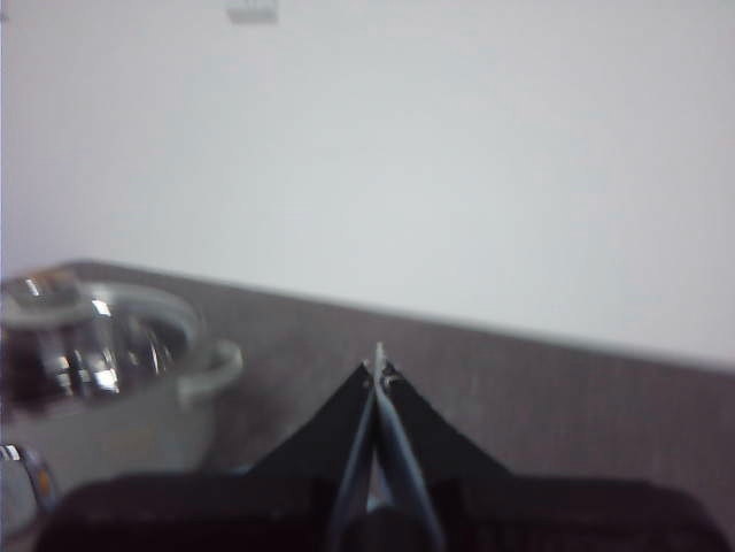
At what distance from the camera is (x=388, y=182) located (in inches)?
31.01

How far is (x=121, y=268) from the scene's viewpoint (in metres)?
1.006

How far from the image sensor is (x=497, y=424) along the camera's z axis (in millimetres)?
570

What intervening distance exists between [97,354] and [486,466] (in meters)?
0.513

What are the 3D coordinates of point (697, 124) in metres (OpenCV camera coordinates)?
(0.388, -0.180, 0.628)

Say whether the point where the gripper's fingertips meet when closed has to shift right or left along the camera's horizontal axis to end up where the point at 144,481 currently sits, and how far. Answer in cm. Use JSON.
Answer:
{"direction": "left", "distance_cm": 2.5}

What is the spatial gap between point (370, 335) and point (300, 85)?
0.388 meters

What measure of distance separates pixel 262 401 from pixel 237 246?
40.0cm

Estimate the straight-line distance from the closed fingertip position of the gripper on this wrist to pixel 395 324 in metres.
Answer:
0.679

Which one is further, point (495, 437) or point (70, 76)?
point (70, 76)

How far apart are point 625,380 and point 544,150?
319 mm

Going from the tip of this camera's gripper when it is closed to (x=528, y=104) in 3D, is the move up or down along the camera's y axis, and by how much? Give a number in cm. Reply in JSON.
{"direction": "up", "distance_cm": 24.9}

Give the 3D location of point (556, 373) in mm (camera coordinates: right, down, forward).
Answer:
(237, 131, 684)

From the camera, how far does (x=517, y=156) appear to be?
2.330 feet

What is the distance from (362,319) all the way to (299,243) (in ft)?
0.568

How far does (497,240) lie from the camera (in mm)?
766

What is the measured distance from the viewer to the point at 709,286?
693mm

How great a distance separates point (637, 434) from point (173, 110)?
2.674ft

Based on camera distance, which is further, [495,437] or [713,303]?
[713,303]

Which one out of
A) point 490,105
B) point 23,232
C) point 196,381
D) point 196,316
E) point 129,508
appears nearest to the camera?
point 129,508

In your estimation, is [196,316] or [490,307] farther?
[490,307]

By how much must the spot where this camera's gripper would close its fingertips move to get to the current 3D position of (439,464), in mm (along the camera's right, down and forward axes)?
(10, 4, -52)

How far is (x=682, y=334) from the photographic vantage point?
731 mm

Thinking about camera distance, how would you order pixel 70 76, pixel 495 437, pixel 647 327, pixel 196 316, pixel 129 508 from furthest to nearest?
pixel 70 76 → pixel 647 327 → pixel 495 437 → pixel 196 316 → pixel 129 508

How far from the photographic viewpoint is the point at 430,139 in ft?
2.437

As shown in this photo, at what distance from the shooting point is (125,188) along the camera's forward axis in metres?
0.946

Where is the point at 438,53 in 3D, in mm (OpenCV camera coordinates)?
(83, -297, 699)
